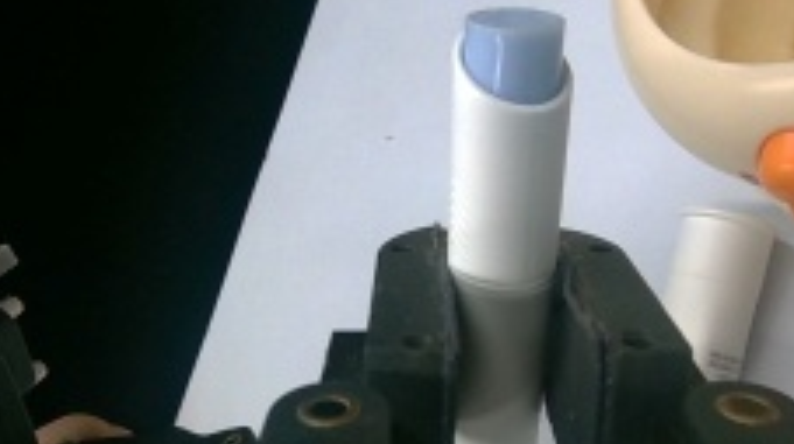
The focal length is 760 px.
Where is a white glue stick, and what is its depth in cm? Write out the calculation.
Pixel: (722, 256)
Opposite edges: (669, 283), (754, 304)
Apparent size = √((754 - 669)² + (304 - 283)²) = 88 px
Physical size ≈ 2.2 cm
Depth = focal length · physical size / apparent size = 760 · 2.2 / 88 = 19.0 cm
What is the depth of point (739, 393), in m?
0.076
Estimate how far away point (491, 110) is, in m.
0.086
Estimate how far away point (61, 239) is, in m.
0.905
